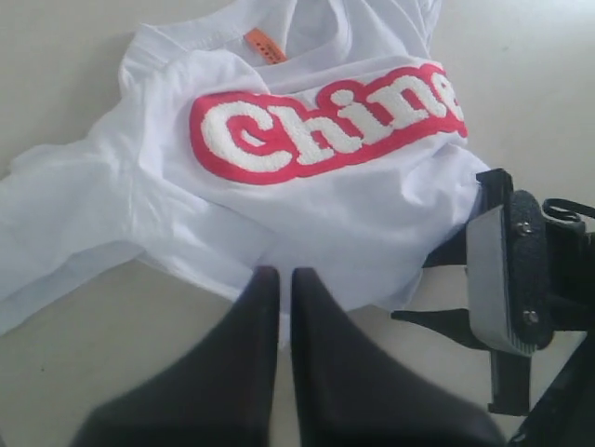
### how far apart the T-shirt @ (325, 214) and the orange neck tag @ (265, 45)
I need it in centimetres. Just the number.
15.1

### how far apart point (561, 349) and point (41, 327)
I need it in centimetres. Just the number.
47.8

### how far apart point (25, 291) and point (269, 227)
I need it in centimetres. Just the number.
16.2

